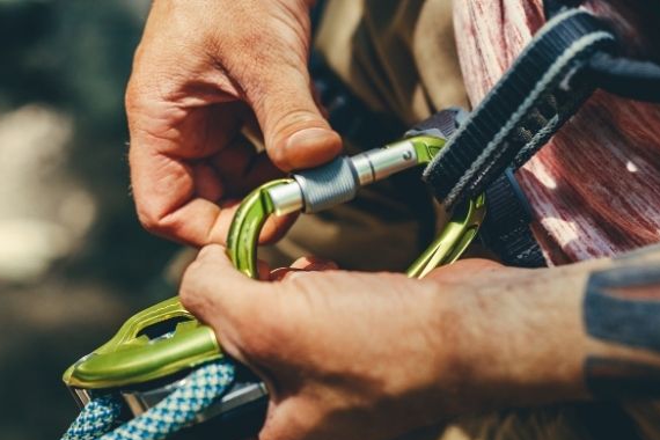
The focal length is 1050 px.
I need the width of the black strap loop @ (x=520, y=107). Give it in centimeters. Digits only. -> 2.8
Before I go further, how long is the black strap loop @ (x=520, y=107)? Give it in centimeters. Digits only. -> 9.0
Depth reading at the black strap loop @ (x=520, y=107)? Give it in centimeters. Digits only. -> 39.2
